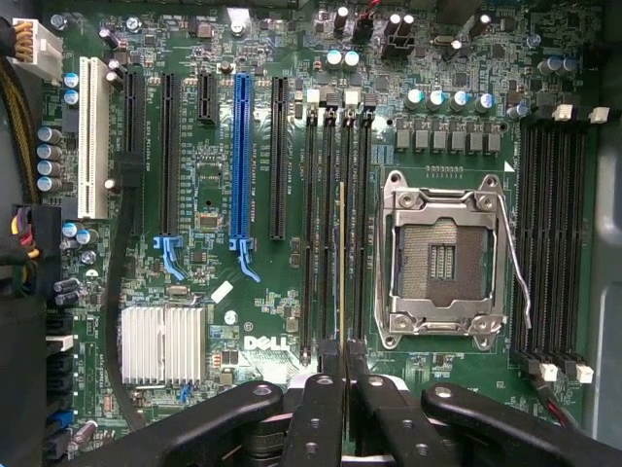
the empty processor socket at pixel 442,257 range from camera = 8.7 inches.
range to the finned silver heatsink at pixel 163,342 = 8.4 inches.
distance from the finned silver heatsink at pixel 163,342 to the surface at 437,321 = 6.1 inches.
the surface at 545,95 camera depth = 8.5 inches.
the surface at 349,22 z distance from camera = 8.5 inches.
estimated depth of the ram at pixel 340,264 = 8.4 inches.
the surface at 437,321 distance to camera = 8.6 inches.
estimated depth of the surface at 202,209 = 8.6 inches.
